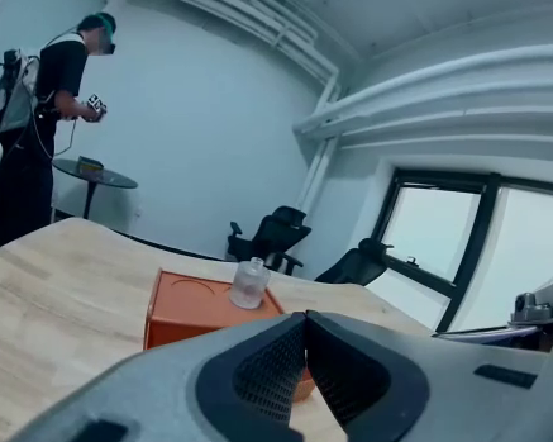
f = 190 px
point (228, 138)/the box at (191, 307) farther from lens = Point (228, 138).
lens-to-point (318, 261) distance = 1.92 m.
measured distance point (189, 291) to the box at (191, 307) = 0.05 m.
